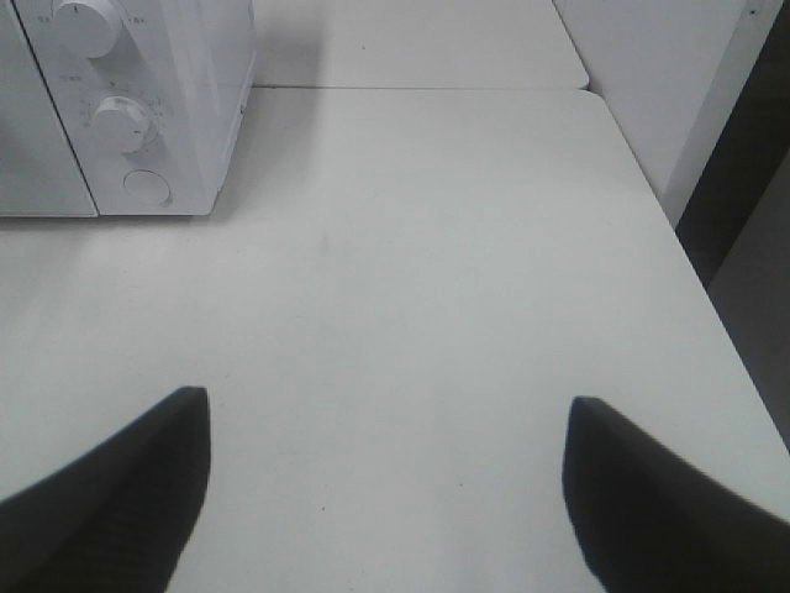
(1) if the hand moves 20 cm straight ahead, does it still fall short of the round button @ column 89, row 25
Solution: yes
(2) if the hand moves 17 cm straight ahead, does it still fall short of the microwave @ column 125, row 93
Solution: yes
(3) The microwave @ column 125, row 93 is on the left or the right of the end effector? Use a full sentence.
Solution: Compared with the jaws, the microwave @ column 125, row 93 is off to the left.
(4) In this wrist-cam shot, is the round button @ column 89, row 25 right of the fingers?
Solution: no
